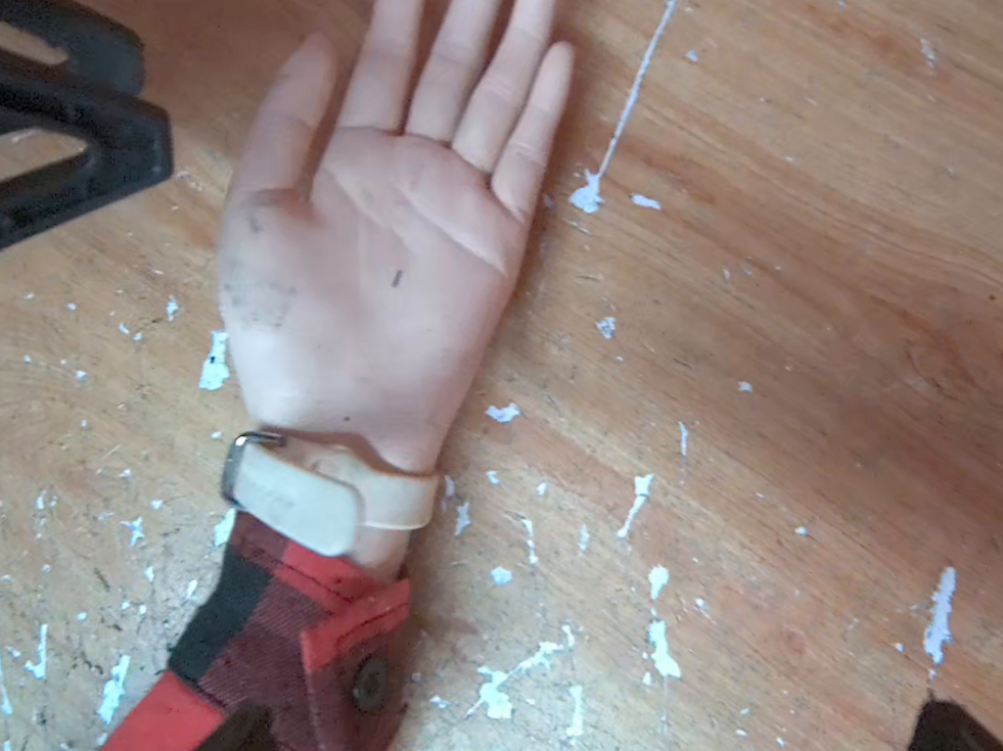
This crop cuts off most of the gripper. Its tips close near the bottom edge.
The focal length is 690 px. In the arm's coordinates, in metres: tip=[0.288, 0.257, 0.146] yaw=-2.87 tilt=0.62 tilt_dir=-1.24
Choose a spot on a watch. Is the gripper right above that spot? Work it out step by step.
Watch: pixel (331, 494)
Spot straight below the gripper: (617, 587)
Offset right in the image: about -0.075 m
Offset up in the image: about 0.030 m
Image right, in the arm's axes = (cos(yaw), sin(yaw)) = (cos(-2.87), sin(-2.87)) = (-0.963, -0.268)
Image up, in the arm's axes = (-sin(yaw), cos(yaw)) = (0.268, -0.963)
Move = offset right * image right + offset up * image up = -0.075 * (-0.963, -0.268) + 0.030 * (0.268, -0.963) = (0.080, -0.009) m
Goal = tip + move = (0.288, 0.257) + (0.080, -0.009) = (0.368, 0.248) m
Distance to move = sqrt(0.080^2 + (-0.009)^2) = 0.081 m
Lined up (within 0.02 m)? 0.081 >= 0.02, so no
